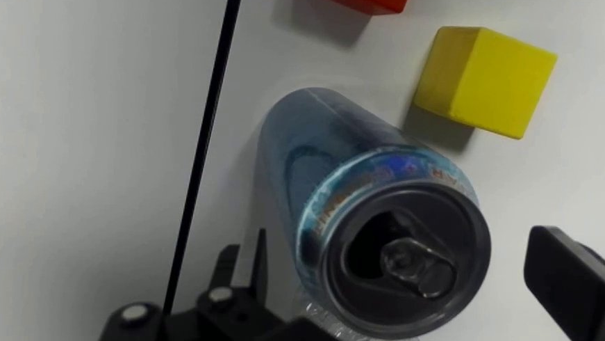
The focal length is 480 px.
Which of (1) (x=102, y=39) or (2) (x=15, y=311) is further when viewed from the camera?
(2) (x=15, y=311)

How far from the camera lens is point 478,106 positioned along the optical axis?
0.26 meters

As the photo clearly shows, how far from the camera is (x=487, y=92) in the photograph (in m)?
0.26

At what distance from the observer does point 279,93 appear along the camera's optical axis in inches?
11.47

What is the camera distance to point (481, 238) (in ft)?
0.48

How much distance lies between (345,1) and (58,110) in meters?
0.17

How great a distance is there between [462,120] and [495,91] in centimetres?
2.3

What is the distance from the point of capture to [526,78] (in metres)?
0.26

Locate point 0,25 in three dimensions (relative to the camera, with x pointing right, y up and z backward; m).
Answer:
(-0.162, 0.078, -0.257)

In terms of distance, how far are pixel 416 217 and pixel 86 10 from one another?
21.8 centimetres

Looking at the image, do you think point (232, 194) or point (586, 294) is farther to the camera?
point (232, 194)

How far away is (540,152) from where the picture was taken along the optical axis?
333 mm

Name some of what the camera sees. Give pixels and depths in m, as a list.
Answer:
- blue can (312, 145): 0.187 m

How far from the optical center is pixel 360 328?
151mm

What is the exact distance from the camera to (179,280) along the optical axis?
1.040 feet

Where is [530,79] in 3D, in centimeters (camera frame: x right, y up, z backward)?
(12.5, 5.0, -26.4)

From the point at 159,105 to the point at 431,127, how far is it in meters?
0.17

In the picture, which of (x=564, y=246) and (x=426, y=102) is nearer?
(x=564, y=246)
